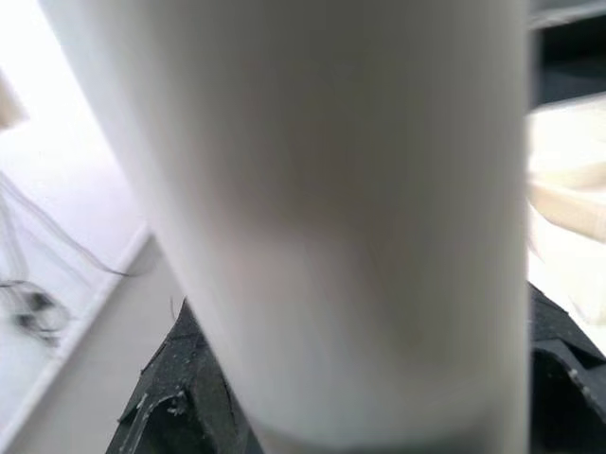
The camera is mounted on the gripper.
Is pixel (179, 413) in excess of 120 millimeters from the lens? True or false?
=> false
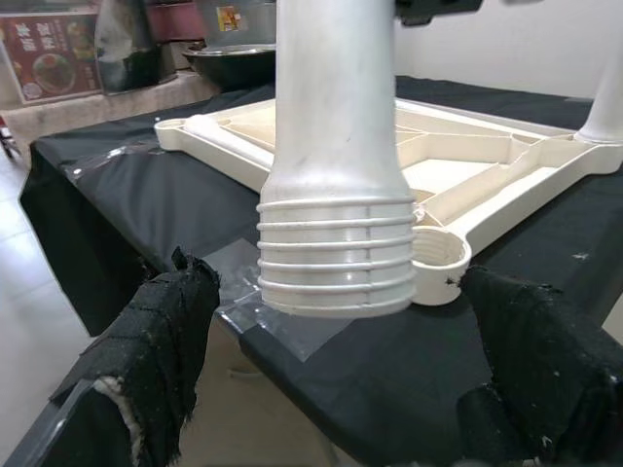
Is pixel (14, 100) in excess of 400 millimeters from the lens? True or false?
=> true
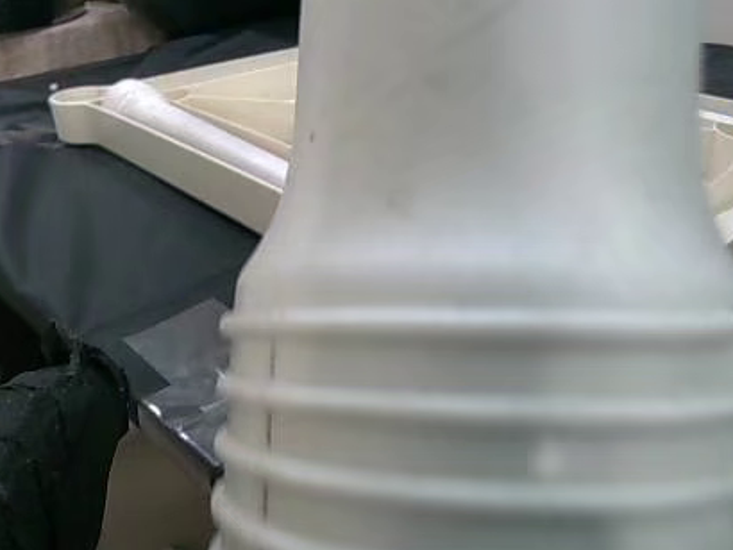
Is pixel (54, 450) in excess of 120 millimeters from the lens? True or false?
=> false
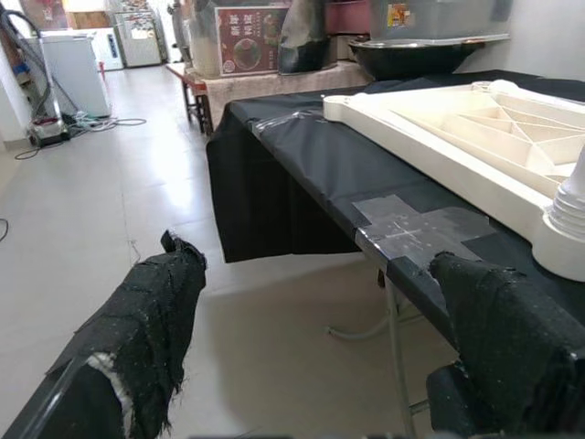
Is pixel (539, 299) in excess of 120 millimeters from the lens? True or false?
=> false
